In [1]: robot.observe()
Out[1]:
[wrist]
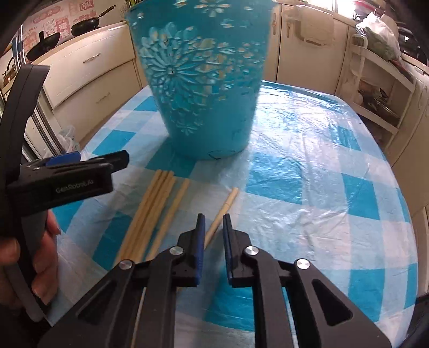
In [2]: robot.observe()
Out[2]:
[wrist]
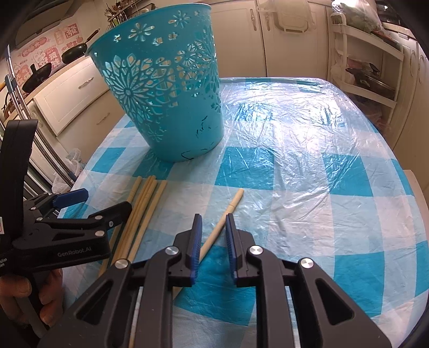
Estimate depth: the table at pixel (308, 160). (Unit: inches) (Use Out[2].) 5.9 inches.
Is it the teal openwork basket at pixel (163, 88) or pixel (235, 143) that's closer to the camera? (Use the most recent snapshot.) The teal openwork basket at pixel (163, 88).
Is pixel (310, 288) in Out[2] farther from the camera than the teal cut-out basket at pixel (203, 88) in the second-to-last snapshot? No.
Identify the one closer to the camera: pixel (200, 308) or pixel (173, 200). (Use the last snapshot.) Pixel (200, 308).
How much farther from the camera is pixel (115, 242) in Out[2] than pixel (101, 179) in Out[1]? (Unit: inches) 1.8 inches.
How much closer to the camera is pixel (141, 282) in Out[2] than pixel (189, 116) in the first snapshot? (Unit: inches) 2.5 inches.
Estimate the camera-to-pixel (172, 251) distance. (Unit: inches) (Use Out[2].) 3.0 inches.
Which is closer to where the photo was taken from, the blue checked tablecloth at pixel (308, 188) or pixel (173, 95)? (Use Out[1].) Pixel (173, 95).
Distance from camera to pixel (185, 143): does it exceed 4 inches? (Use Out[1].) Yes.
